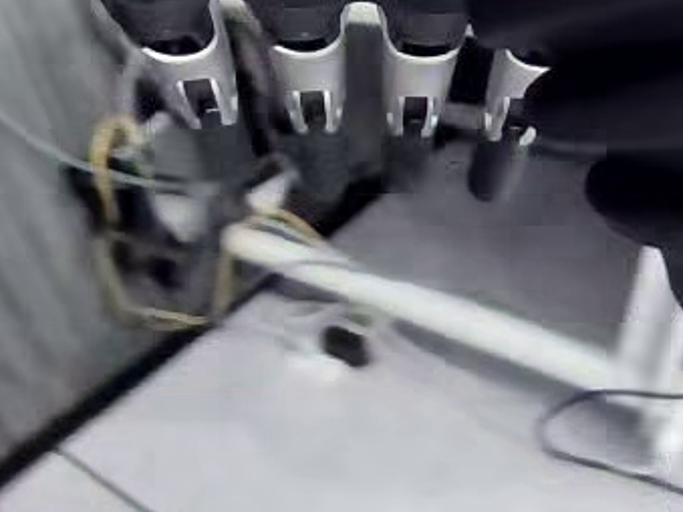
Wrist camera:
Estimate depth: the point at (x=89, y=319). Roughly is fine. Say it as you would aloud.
Eighty-six centimetres.
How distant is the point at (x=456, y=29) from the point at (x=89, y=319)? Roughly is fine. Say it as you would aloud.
Eighty-five centimetres.
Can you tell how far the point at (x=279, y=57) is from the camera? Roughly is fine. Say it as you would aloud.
Thirteen centimetres.
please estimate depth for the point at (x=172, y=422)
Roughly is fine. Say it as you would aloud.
Eighty-three centimetres.
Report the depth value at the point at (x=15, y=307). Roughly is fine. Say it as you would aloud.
Seventy-seven centimetres.
